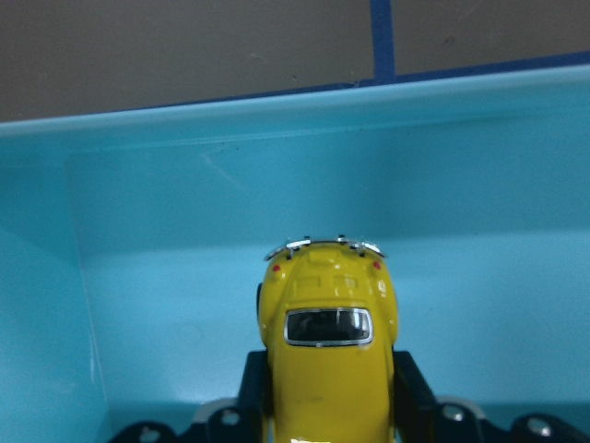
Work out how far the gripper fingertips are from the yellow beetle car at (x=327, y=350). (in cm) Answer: Roughly 4 centimetres
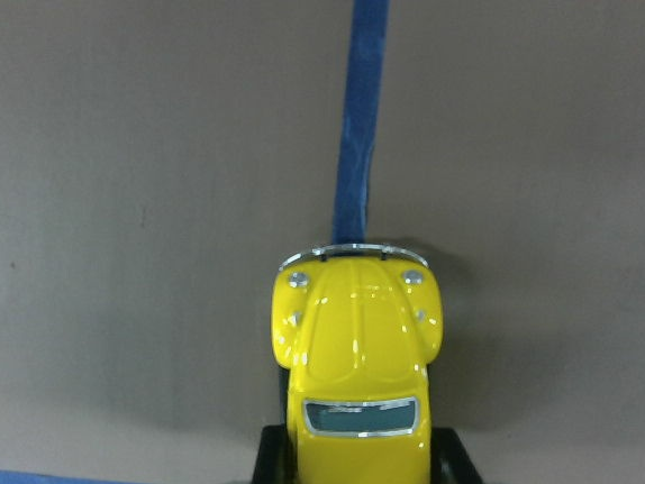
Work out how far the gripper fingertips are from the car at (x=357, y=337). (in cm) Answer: Roughly 5 centimetres
